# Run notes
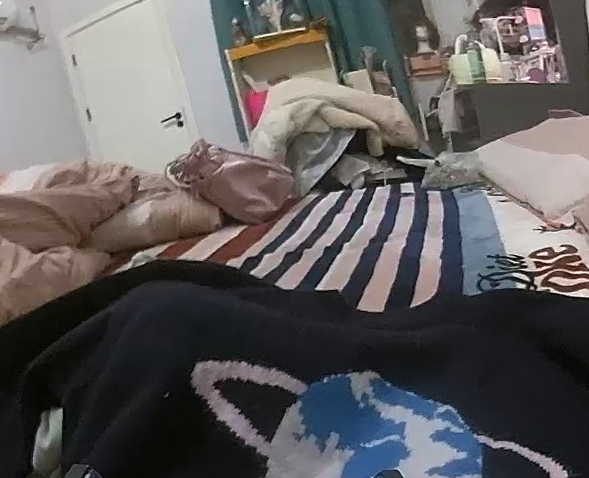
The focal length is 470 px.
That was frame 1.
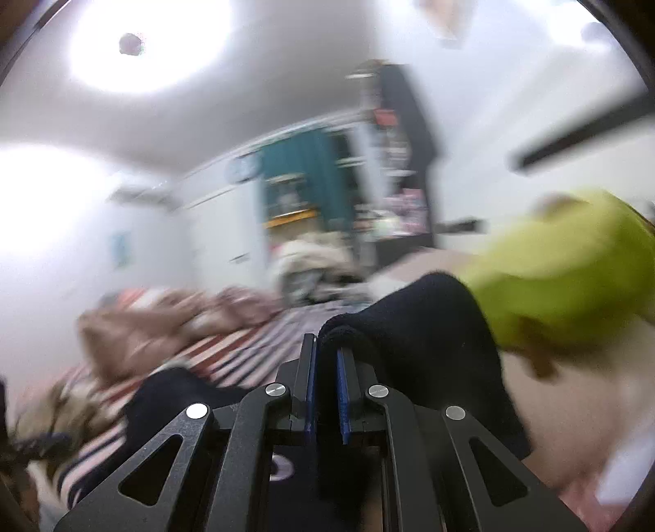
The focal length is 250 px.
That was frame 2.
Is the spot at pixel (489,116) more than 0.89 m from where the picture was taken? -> no
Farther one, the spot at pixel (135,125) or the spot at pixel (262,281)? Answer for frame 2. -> The spot at pixel (262,281) lies farther out.
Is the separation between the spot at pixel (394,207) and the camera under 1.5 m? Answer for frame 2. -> no
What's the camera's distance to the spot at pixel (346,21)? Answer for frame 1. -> It's roughly 2.69 m from the lens.
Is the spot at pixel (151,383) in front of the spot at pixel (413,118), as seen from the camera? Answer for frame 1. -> yes
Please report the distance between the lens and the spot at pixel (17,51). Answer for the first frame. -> The camera is 2.82 m from the spot at pixel (17,51).
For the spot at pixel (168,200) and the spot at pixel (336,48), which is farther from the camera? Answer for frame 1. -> The spot at pixel (336,48) is the farther one.
